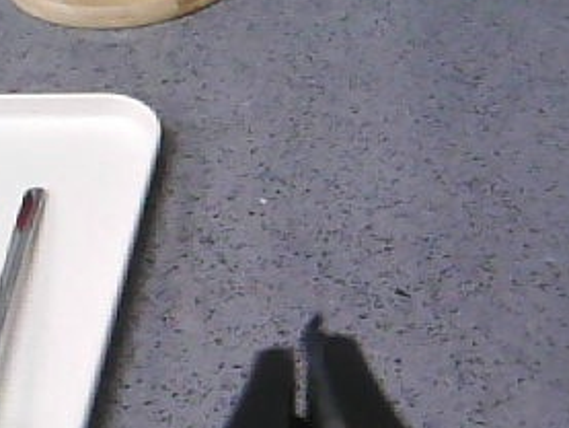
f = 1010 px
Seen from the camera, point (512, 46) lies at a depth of 0.52 m.
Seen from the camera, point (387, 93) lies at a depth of 0.50 m.
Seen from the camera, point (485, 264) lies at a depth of 0.41 m.
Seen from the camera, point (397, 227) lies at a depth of 0.43 m.
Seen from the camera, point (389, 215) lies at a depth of 0.43 m.
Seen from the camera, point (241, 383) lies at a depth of 0.37 m.
